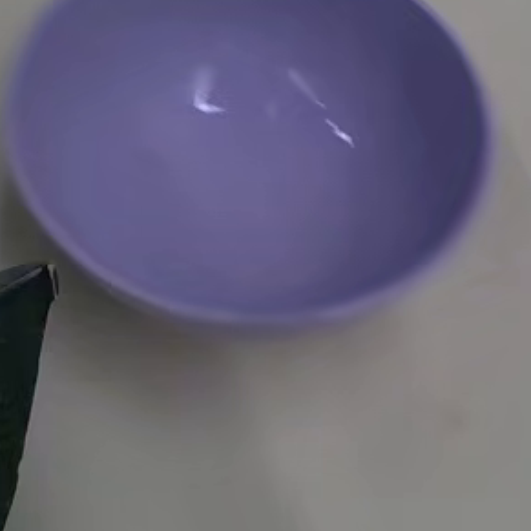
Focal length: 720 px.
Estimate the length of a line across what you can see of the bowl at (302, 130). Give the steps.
True span ≈ 13.1 cm
Edges: (6, 130), (488, 130)
Apparent span = 488 − 6 = 482 px
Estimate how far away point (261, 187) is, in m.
0.24
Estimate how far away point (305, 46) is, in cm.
25.2
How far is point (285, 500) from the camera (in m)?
0.20
